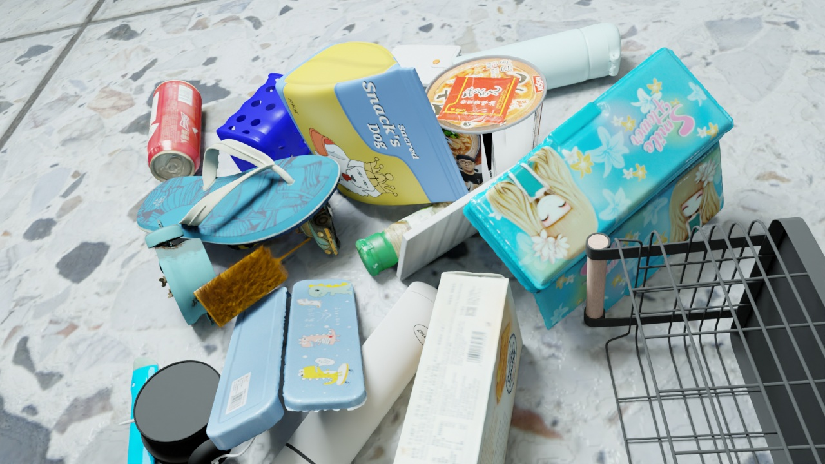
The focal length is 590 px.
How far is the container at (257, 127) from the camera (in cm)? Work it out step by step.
Endpoints: (269, 73), (299, 155)
Real size ≈ 11.2 cm
Size in pixels = √((299 − 269)² + (155 − 73)²) = 87 px
Depth = focal length × real size / size in pixels = 590 × 11.2 / 87 = 76.0 cm
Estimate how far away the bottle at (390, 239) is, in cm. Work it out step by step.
Endpoints: (356, 248), (449, 203)
Real size ≈ 10.9 cm
Size in pixels = √((449 − 356)² + (248 − 203)²) = 103 px
Depth = focal length × real size / size in pixels = 590 × 10.9 / 103 = 62.4 cm
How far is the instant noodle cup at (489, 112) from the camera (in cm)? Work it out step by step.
Endpoints: (466, 60), (512, 165)
Real size ≈ 12.3 cm
Size in pixels = √((512 − 466)² + (165 − 60)²) = 115 px
Depth = focal length × real size / size in pixels = 590 × 12.3 / 115 = 63.1 cm
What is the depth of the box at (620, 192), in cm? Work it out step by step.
Endpoints: (508, 269), (722, 107)
Real size ≈ 22.8 cm
Size in pixels = √((722 − 508)² + (269 − 107)²) = 268 px
Depth = focal length × real size / size in pixels = 590 × 22.8 / 268 = 50.2 cm
